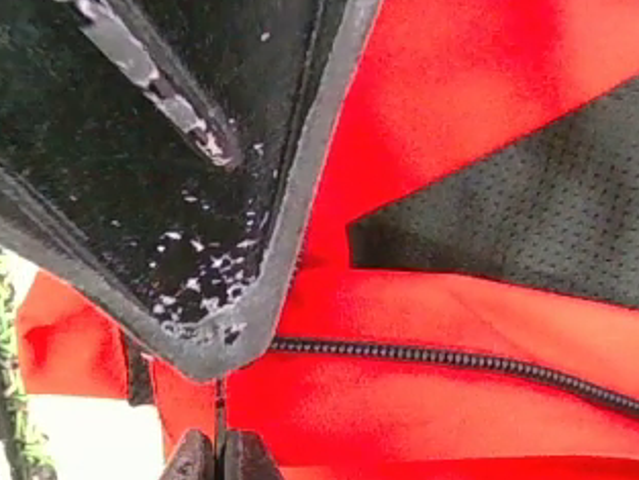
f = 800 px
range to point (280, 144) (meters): 0.091
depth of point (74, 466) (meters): 0.191
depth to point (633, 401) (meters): 0.175
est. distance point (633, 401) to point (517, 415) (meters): 0.025
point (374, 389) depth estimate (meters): 0.174
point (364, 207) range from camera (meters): 0.189
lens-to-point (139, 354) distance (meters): 0.172
